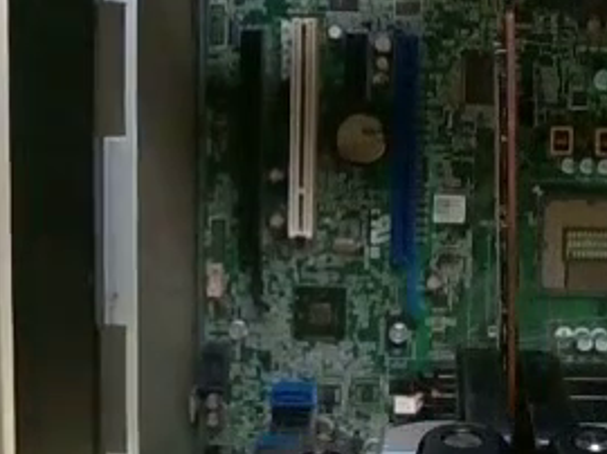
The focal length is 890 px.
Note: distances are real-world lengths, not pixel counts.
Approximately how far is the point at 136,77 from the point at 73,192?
1.19 inches

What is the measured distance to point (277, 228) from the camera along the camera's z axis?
14.60 inches

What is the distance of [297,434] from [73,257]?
19.1 centimetres

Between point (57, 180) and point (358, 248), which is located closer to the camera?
point (57, 180)

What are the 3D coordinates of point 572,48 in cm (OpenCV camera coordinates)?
(10.8, -7.2, 34.3)

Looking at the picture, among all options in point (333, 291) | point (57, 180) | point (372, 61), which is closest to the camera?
point (57, 180)

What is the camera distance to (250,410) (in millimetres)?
389

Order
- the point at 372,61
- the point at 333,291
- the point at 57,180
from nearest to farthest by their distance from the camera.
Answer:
the point at 57,180 < the point at 372,61 < the point at 333,291

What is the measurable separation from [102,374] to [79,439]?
1.6 centimetres

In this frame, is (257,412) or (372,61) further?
(257,412)

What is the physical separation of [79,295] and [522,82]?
0.202 m

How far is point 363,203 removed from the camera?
14.41 inches

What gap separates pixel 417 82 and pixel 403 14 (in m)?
0.028

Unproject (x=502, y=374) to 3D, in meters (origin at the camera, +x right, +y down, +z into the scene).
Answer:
(0.035, 0.026, 0.158)

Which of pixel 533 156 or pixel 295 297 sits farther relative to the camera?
pixel 295 297

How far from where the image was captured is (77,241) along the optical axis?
21.9 cm

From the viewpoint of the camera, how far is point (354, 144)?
356mm

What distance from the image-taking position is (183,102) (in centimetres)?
35.2

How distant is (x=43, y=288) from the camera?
8.71 inches

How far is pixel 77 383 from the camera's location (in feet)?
0.738

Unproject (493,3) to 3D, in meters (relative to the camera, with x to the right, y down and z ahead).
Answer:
(0.076, -0.090, 0.344)

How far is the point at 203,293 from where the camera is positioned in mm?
380

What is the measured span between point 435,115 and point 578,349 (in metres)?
0.115
